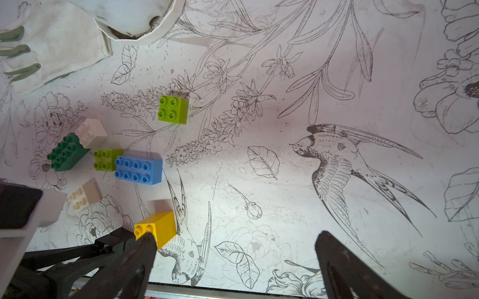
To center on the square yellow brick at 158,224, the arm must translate left.
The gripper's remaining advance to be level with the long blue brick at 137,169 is 13.3 cm.
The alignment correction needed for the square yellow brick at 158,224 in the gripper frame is 9.9 cm left and 9.1 cm down.
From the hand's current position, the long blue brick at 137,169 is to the left.
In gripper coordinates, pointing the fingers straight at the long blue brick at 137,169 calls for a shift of 13.8 cm left and 4.4 cm down.
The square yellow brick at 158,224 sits 21.4 cm from the camera.
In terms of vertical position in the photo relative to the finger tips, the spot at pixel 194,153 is further up.
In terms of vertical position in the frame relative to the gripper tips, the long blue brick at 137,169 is further up.
